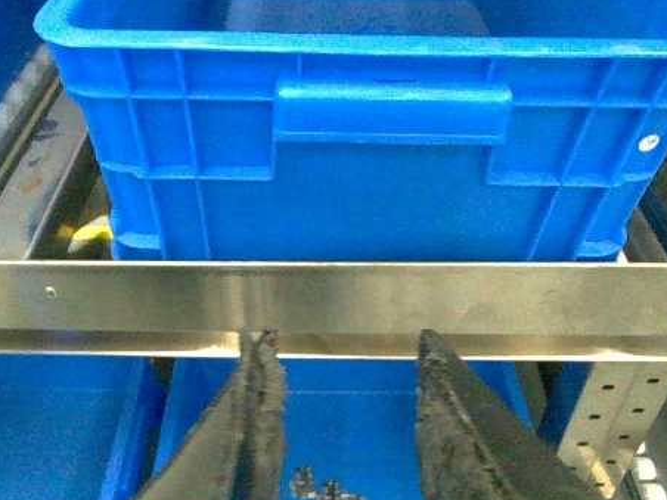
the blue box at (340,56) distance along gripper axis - 17.9 cm
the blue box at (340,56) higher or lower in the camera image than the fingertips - higher
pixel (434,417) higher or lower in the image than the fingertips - lower
